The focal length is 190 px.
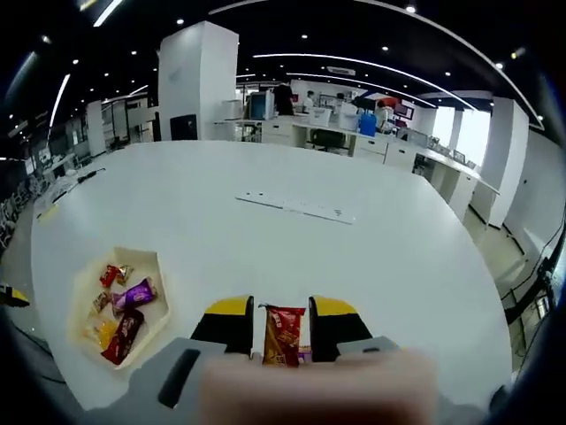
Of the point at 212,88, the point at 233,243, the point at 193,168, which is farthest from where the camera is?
the point at 212,88

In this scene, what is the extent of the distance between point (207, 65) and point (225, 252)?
306.1 centimetres

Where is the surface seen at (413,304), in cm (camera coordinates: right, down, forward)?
(20.9, 14.0, 21.6)

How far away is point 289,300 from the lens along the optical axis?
0.23 meters

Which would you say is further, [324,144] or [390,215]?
[324,144]

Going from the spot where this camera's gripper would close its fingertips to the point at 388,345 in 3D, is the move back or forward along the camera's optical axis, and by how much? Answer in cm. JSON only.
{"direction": "back", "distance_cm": 7.6}

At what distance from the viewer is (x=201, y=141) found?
1090 mm

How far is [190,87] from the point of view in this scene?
83.10 inches

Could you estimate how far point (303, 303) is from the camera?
0.761 feet

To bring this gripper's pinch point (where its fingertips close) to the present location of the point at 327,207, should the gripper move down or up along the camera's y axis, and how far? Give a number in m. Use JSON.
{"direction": "up", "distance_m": 0.074}

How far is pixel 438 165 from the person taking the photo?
2.08m

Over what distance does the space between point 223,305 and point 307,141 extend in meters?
3.31

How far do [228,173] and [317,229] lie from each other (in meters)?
0.37

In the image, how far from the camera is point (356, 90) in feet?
18.62

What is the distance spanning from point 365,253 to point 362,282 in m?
0.07

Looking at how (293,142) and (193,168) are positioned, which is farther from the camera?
(293,142)

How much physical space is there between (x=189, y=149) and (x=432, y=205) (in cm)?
117.0

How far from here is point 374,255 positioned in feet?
1.02

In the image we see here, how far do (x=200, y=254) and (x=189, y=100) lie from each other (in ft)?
9.69

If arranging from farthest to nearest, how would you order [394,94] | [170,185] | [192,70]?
1. [394,94]
2. [192,70]
3. [170,185]

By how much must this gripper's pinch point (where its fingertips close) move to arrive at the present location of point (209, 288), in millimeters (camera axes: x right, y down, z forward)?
(-114, 49, 113)

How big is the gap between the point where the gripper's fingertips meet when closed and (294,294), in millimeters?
130

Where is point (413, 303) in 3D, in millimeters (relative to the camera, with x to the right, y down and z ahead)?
(210, 140, 217)

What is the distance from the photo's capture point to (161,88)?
217.7cm

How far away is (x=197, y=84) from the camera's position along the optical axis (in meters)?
2.07

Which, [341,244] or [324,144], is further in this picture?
[324,144]

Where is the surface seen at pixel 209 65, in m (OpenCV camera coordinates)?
(-1.105, -2.312, 2.030)
